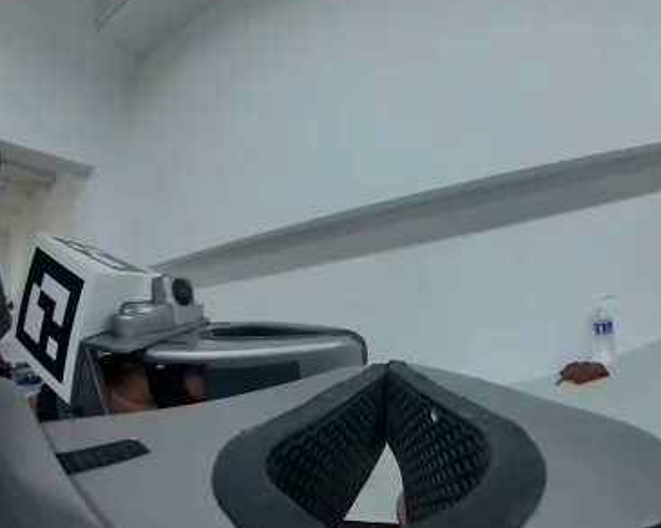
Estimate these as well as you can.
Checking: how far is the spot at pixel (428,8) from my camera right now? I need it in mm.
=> 737
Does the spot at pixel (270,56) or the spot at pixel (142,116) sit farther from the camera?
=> spot at pixel (142,116)
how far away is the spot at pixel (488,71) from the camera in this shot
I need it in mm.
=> 670
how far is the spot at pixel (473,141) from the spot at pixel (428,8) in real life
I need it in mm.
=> 622
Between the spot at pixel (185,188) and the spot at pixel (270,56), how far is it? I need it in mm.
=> 705
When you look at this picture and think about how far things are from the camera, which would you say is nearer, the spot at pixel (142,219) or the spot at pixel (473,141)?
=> spot at pixel (473,141)
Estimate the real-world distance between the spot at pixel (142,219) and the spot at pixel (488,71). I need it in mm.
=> 1699
